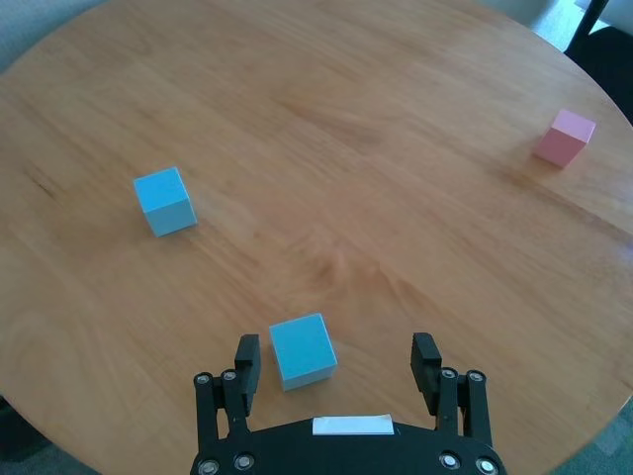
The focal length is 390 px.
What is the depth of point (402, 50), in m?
0.411
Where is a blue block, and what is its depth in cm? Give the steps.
Pixel: (304, 351)
Opposite edges: (277, 358), (330, 343)
Size in the image = √((330 - 277)² + (358 - 343)²) = 55 px
True size ≈ 3.0 cm
Distance from the camera = focal length · true size / size in the image = 390 · 3.0 / 55 = 21.3 cm
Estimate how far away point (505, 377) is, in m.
0.236
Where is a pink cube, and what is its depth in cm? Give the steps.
Pixel: (568, 136)
Opposite edges: (550, 128), (581, 149)
Size in the image = √((581 - 550)² + (149 - 128)²) = 37 px
True size ≈ 2.9 cm
Distance from the camera = focal length · true size / size in the image = 390 · 2.9 / 37 = 30.6 cm
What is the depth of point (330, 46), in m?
0.408
